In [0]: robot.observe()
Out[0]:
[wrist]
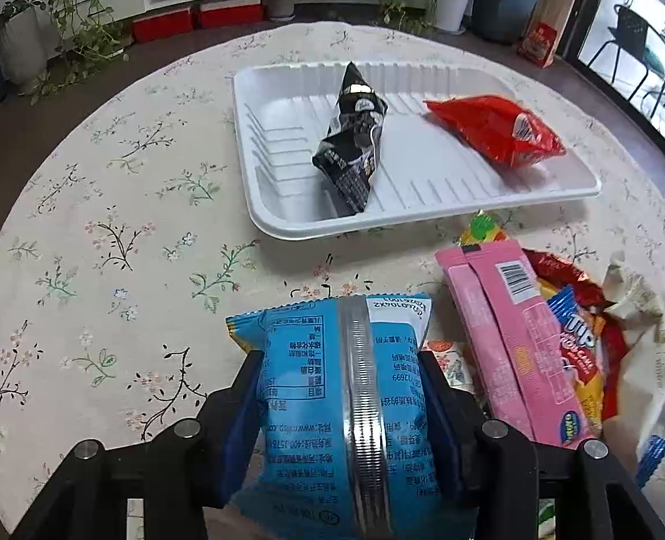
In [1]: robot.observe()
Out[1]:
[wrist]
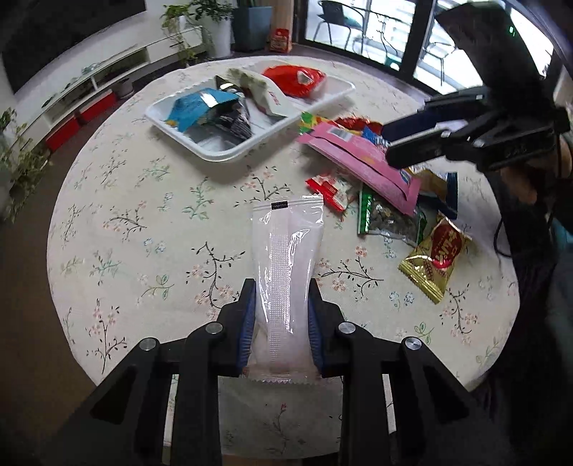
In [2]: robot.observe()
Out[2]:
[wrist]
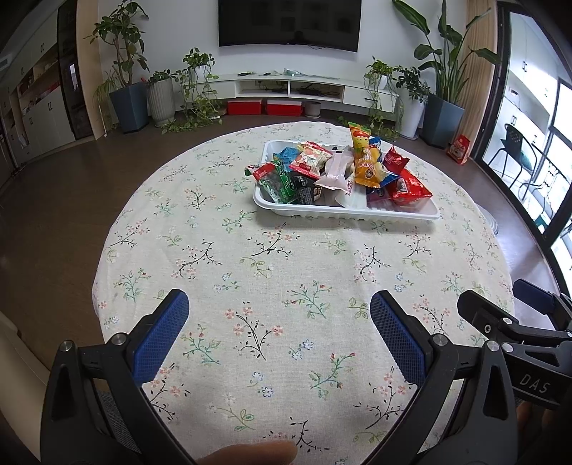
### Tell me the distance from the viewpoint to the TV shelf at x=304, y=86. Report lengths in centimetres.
201.0 cm

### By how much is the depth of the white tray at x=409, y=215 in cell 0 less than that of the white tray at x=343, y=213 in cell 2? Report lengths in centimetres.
5.6 cm

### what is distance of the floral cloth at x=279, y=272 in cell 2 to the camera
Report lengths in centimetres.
22.2 cm

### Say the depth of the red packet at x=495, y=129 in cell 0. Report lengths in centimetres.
26.7 cm

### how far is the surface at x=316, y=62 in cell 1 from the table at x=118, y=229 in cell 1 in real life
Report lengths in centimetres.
53.4 cm

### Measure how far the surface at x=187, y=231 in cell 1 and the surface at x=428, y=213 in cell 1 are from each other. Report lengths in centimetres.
26.0 cm

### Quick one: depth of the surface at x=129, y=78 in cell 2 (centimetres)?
154.7 cm

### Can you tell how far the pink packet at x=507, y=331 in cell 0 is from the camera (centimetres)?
14.9 cm

